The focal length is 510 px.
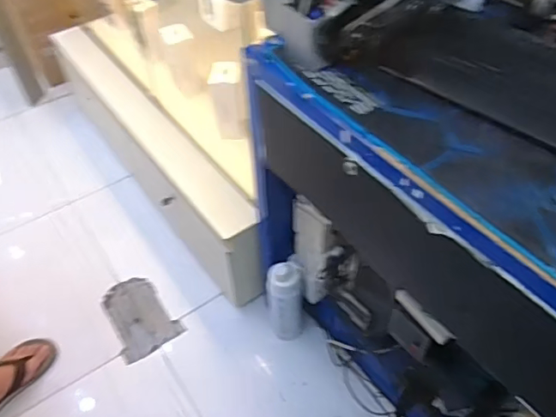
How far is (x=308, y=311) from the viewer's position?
1396 mm

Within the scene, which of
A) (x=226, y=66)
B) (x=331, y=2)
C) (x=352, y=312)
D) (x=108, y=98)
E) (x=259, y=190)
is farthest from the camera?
(x=108, y=98)

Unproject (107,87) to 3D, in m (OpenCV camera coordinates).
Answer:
(-0.547, -0.387, 1.634)

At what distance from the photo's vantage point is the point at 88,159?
1836 millimetres

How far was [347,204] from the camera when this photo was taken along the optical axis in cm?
82.1

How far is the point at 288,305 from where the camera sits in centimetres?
124.2

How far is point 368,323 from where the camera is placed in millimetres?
1161

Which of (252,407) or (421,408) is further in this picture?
(252,407)

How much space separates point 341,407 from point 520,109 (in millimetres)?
833

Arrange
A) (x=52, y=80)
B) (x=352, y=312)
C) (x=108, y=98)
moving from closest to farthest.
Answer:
(x=352, y=312), (x=108, y=98), (x=52, y=80)

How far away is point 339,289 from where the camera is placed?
3.869 feet

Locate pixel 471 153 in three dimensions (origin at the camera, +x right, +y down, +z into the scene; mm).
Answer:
(240, -69, 630)

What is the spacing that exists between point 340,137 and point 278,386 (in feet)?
2.580

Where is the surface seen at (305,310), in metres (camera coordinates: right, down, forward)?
(0.077, 0.280, 1.398)

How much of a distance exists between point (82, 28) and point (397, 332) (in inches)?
61.74

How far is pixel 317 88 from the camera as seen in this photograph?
2.404 ft

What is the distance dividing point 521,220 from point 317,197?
0.375 metres

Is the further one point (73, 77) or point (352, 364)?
point (73, 77)

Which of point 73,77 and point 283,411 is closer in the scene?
point 283,411

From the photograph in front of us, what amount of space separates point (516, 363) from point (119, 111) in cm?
125.3

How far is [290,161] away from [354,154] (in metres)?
0.215

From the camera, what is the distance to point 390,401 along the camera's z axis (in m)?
1.186

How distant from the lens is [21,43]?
6.536 ft
